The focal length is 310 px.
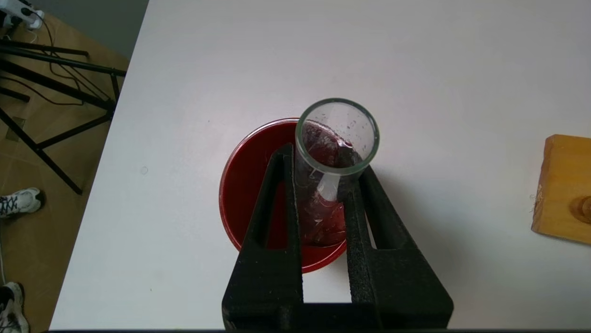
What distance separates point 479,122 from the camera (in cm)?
22.4

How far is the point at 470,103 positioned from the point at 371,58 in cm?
8.5

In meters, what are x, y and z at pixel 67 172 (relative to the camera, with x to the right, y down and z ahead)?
(-1.086, 0.028, 1.424)

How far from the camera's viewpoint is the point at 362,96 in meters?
0.253

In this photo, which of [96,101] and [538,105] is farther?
[96,101]

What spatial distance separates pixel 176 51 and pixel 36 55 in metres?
0.960

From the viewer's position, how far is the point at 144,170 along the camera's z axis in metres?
0.310

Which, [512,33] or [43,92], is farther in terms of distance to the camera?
[43,92]

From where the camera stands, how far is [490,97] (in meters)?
0.225

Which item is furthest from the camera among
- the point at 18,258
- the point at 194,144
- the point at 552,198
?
the point at 18,258

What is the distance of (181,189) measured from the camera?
292 mm

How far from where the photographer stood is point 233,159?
0.175 metres

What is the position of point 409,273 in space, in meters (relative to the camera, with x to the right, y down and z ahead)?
(0.028, 0.026, 0.075)

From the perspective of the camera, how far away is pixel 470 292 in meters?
0.207

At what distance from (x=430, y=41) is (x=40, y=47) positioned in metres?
1.548

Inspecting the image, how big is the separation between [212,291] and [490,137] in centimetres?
25.2

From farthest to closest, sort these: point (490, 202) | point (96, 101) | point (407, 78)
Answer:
point (96, 101) > point (407, 78) > point (490, 202)

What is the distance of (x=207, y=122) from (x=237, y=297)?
0.811 feet

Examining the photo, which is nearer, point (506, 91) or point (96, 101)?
point (506, 91)

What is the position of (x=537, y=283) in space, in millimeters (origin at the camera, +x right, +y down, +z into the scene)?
(155, 75, 197)

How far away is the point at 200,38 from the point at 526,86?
29.3 centimetres

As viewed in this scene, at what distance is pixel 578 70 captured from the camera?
21.1 cm

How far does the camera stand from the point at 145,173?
309 millimetres
